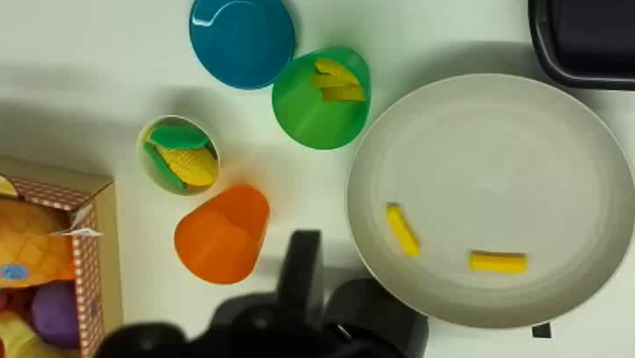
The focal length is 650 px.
Find the depth of the level fry at column 498, row 262. Reply in plain English.
That's 59.4 cm.
I'd like the distance from the camera to the green cup at column 308, row 118. Reply in plain English.
Maybe 54.8 cm.
What distance separates the spot at pixel column 539, row 167 from the camera? Reply in plain English.
The camera is 55.3 cm from the spot at pixel column 539, row 167.
the depth at the cream plate at column 506, row 160? Reply in plain English.
55.9 cm from the camera.
Could you estimate how far the spot at pixel column 3, row 197 is from the camera? Reply in plain English.
Its depth is about 60.8 cm.
